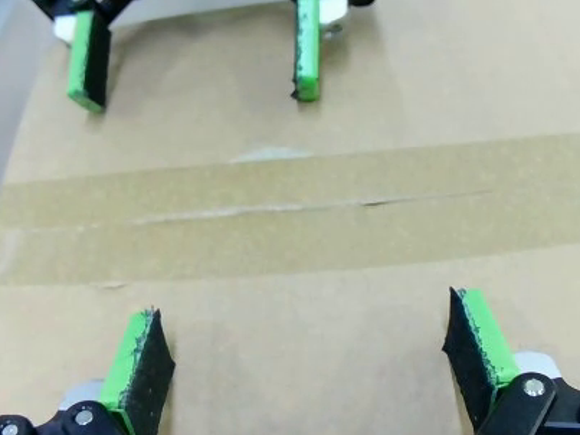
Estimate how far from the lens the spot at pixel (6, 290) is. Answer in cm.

17.8 centimetres

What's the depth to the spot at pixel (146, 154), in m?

0.207 metres

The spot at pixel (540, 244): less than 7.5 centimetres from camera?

no

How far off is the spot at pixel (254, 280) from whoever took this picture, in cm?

17.3 centimetres

